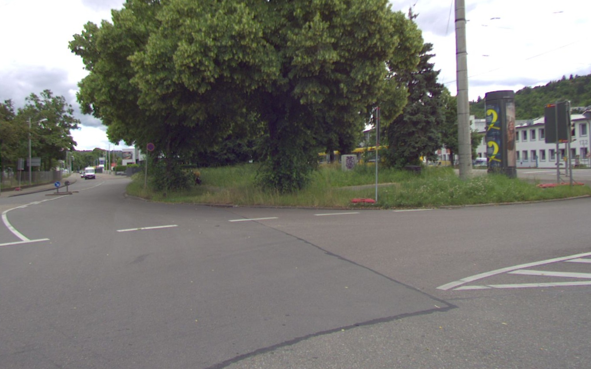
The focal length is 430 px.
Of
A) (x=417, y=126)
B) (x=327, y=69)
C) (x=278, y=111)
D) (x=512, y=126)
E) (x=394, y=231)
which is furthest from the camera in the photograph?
(x=417, y=126)

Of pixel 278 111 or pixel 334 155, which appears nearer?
pixel 278 111

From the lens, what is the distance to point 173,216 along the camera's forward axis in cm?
1424

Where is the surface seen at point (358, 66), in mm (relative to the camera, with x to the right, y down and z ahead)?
(2255, -4152, 15709)

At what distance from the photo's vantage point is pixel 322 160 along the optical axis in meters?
35.5

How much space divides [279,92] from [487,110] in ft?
46.6

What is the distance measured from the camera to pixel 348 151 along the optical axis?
129 feet

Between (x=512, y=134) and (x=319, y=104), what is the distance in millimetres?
14404

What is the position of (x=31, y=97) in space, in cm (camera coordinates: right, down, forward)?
(-4411, -1403, 6779)

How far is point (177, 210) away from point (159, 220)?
14.0 ft

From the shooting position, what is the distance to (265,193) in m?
17.5

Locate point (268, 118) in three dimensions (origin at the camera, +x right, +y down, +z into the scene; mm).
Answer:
(-1133, -2645, 17679)

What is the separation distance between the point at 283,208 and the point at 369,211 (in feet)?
10.0

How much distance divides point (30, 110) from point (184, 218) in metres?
67.8

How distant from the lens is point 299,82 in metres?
16.1

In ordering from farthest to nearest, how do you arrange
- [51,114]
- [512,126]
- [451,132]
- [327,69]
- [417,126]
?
[451,132], [51,114], [417,126], [512,126], [327,69]

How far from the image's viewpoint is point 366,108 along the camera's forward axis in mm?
19487

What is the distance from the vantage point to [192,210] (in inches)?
652

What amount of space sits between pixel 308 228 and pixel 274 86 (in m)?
8.02

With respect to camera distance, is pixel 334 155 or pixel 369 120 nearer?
pixel 369 120

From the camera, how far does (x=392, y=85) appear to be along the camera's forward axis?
1951cm

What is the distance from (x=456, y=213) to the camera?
1367 centimetres

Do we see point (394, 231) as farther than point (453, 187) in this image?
No
